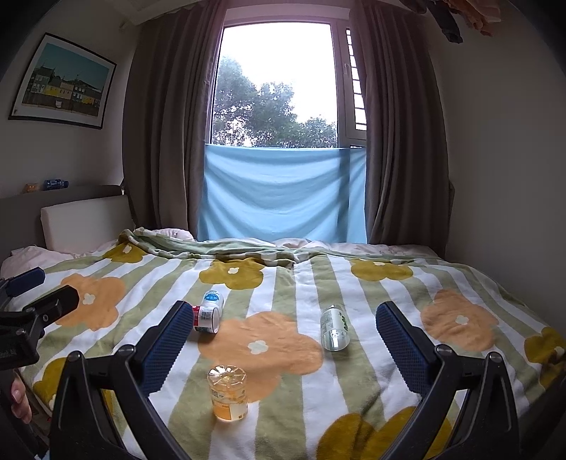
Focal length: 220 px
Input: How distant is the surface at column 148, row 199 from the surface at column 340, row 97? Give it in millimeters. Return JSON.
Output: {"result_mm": 1391}
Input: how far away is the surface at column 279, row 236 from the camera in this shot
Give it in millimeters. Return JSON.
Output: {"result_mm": 1358}
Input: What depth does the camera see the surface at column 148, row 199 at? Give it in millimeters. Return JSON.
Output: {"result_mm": 1148}
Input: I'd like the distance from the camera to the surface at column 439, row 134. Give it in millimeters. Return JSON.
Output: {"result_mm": 970}
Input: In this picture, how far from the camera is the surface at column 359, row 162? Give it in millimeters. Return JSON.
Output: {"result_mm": 1258}
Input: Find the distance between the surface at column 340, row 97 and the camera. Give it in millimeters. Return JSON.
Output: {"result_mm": 1167}
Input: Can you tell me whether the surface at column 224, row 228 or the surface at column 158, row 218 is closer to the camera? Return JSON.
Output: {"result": "surface at column 158, row 218"}
